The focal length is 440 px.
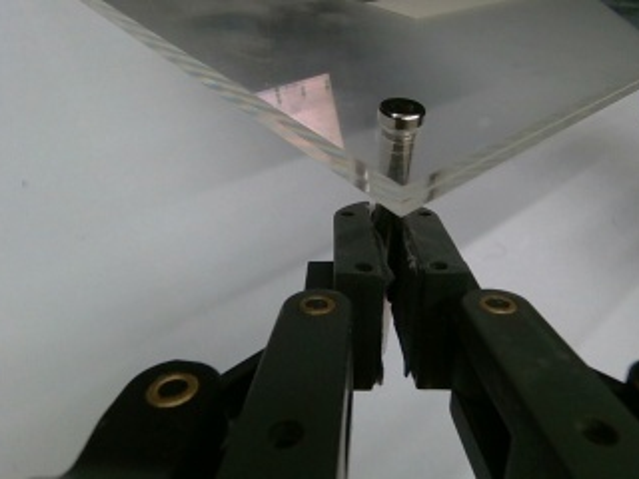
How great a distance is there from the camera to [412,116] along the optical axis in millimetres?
89

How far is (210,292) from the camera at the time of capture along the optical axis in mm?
176

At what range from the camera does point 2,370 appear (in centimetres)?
14.7

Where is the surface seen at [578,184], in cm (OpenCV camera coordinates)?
(16.9, -3.6, 26.9)

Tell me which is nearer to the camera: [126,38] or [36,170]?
[36,170]

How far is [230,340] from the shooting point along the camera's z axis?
0.546 feet

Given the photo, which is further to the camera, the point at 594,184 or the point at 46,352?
the point at 594,184

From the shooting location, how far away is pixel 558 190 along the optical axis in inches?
10.25

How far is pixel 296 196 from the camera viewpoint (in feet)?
0.693

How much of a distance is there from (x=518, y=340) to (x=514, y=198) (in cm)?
20.6

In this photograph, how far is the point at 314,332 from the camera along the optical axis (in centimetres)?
6.8

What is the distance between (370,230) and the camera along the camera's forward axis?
0.098 metres

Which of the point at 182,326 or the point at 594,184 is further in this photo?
the point at 594,184

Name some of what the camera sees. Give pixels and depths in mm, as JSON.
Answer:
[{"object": "metal standoff pin", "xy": [400, 130], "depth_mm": 89}]

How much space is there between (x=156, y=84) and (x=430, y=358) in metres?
0.210

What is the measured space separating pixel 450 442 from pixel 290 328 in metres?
0.126

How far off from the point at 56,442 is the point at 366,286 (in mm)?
119

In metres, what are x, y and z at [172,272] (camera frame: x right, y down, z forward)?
(-0.058, 0.013, 0.177)
